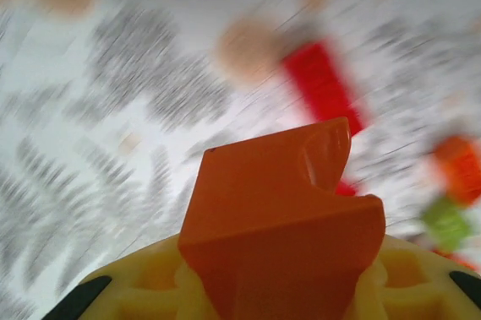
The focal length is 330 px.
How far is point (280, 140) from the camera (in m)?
0.079
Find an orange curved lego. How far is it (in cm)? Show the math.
Position in the image: (276, 247)
Edges: (183, 256), (382, 208)
Size in pixels = sqrt((382 - 183)**2 + (256 - 208)**2) = 205 px
Physical size ~ 3.8 cm
Depth = focal length * physical size / size in pixels = 330 * 3.8 / 205 = 6.1 cm
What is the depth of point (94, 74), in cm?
18.4
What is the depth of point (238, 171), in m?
0.074
